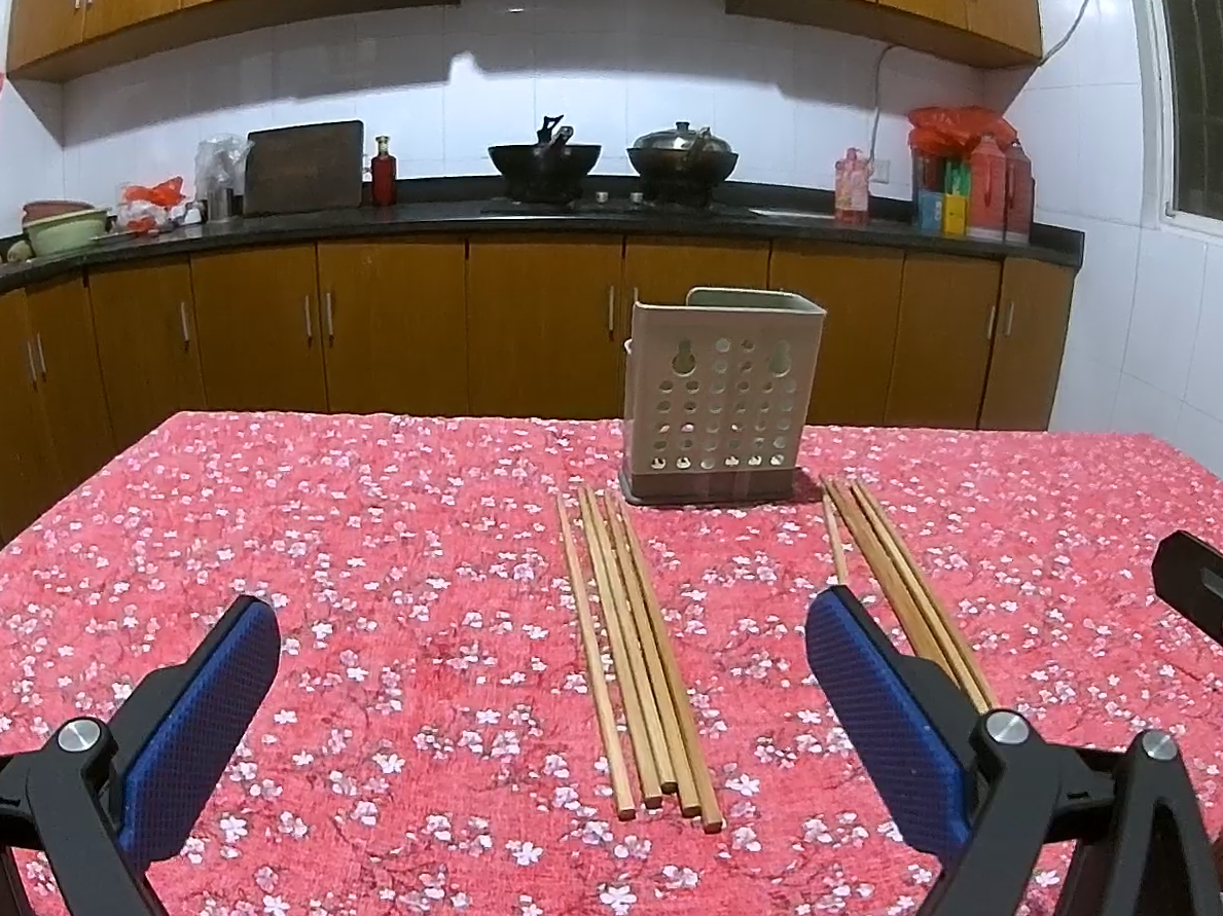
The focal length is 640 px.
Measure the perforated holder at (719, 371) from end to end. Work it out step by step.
True size ~ 15.8 cm
Edges: (718, 502), (727, 289)
Apparent size = sqrt((727 - 718)**2 + (502 - 289)**2) = 213 px
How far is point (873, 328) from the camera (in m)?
1.588
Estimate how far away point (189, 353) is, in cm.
156.4
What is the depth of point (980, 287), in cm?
154.4
